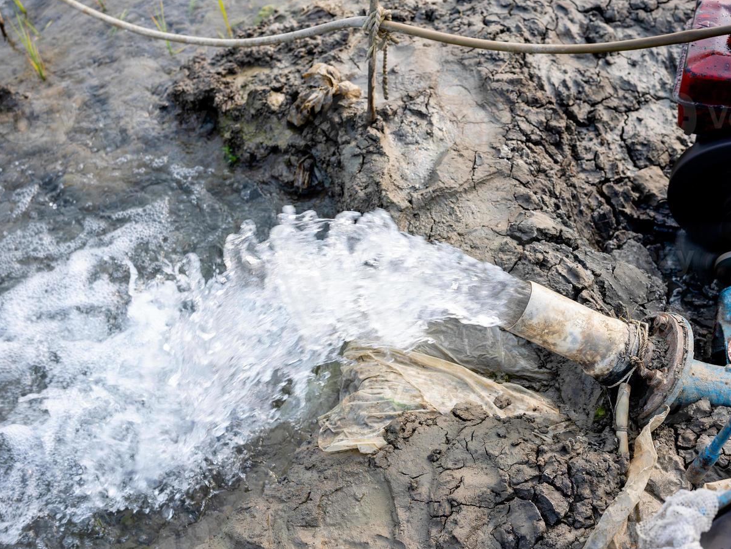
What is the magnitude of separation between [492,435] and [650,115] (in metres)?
2.15

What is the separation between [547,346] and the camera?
7.08ft

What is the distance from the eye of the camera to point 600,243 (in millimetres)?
2942

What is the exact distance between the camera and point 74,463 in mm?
2523

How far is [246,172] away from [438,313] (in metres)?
1.54

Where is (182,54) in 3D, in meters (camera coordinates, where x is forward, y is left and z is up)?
(4.19, 1.22, 1.47)

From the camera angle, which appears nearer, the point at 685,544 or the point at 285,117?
the point at 685,544

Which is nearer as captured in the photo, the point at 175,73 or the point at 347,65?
the point at 347,65

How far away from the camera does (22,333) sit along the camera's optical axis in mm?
3010

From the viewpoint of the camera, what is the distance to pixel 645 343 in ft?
7.23

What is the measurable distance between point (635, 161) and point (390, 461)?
2.11 meters

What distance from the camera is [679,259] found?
2922 mm

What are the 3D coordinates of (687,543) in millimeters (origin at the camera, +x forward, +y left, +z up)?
(1378, -730, -609)

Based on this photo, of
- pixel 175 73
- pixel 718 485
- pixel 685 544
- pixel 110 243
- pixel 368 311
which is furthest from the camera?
pixel 175 73

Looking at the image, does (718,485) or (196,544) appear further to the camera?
(196,544)

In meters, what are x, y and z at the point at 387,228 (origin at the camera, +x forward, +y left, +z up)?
(2.80, -0.10, 0.21)

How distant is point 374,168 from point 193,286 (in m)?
1.06

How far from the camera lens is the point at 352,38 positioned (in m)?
3.56

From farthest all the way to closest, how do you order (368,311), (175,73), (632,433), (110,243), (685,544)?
(175,73)
(110,243)
(368,311)
(632,433)
(685,544)

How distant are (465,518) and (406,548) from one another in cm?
20

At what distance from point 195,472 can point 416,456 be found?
911 millimetres

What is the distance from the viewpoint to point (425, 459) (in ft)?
6.82

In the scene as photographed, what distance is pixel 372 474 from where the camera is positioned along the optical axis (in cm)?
208
